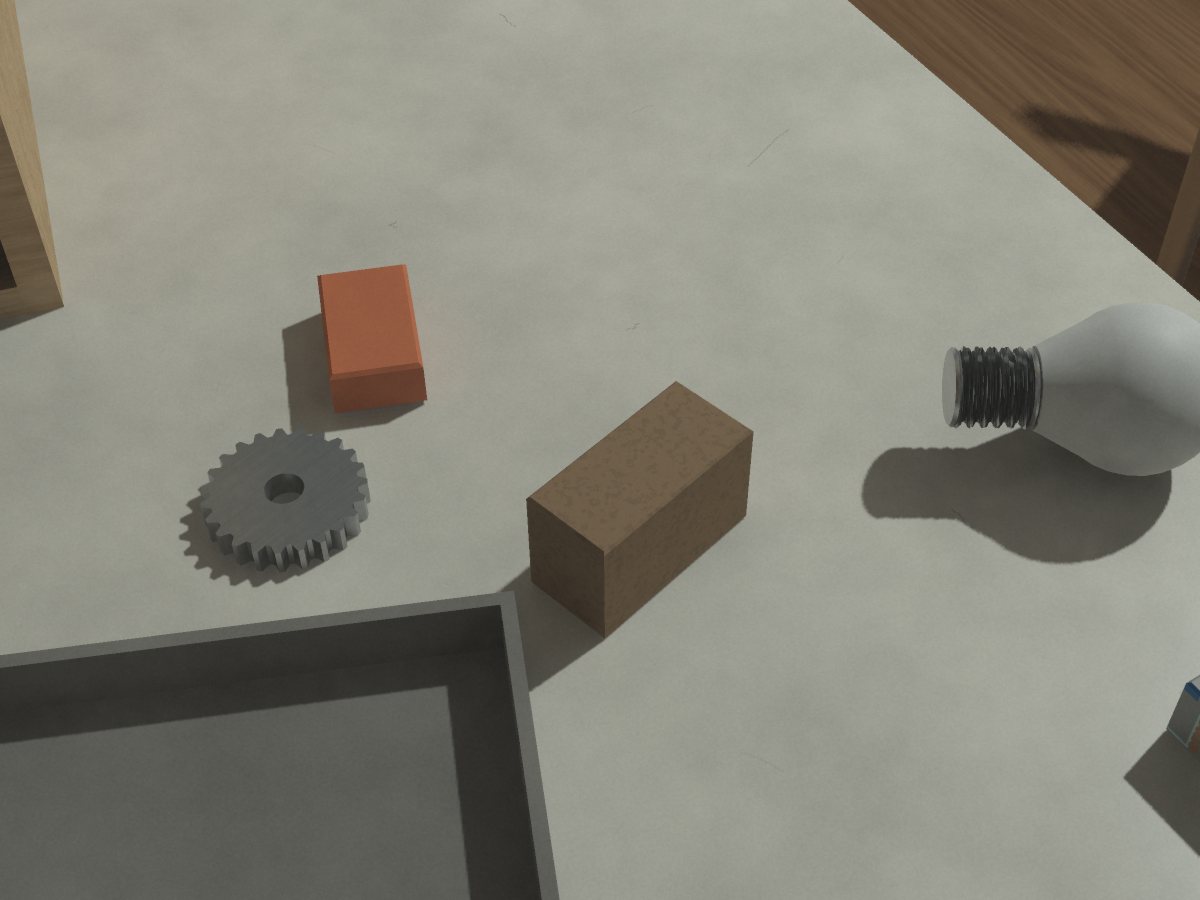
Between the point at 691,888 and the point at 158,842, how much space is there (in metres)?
0.141

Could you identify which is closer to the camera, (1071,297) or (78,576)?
(78,576)

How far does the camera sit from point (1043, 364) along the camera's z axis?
51.1 cm

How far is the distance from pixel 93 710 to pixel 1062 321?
0.340m

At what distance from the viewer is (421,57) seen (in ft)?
2.253

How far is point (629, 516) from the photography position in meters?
0.472

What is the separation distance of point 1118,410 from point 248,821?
0.902 ft

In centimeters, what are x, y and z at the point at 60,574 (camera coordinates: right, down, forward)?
(-16.3, 3.8, 51.0)

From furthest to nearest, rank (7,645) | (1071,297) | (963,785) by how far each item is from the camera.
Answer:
(1071,297) > (7,645) > (963,785)

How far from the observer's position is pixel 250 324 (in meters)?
0.583

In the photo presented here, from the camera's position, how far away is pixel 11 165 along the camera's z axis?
54.2 centimetres

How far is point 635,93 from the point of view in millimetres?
669

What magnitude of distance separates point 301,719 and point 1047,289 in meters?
0.299

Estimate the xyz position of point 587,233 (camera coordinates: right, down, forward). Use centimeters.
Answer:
(-0.5, -7.9, 61.3)

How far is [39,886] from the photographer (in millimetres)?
438

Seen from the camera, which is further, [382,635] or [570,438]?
[570,438]

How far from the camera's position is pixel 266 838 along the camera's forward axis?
447 millimetres
